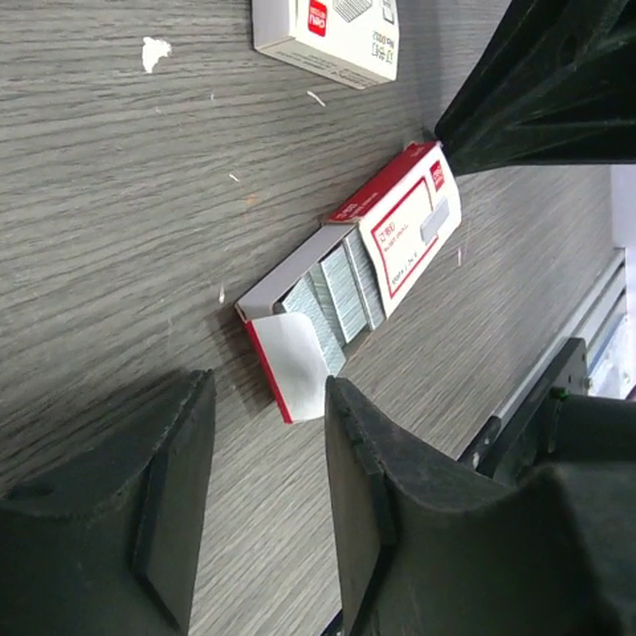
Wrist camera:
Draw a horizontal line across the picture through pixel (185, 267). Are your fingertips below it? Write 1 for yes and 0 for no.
1

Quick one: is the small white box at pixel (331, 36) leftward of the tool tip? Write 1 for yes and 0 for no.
0

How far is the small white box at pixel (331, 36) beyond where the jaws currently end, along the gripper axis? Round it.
8 cm

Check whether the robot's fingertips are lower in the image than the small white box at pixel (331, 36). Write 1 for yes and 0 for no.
1

